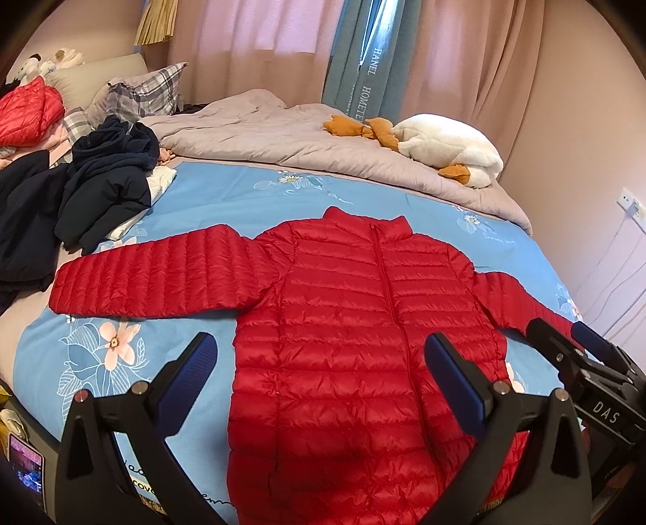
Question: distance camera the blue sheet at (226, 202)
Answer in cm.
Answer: Approximately 52.1 cm.

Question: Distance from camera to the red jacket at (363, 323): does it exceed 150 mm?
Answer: Yes.

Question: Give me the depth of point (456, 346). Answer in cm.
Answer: Approximately 30.0 cm.

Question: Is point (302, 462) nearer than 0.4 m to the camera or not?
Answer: Yes.

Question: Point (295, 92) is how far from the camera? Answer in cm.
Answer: 116.9 cm from the camera.

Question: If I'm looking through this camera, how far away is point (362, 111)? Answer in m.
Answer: That's 1.246 m.

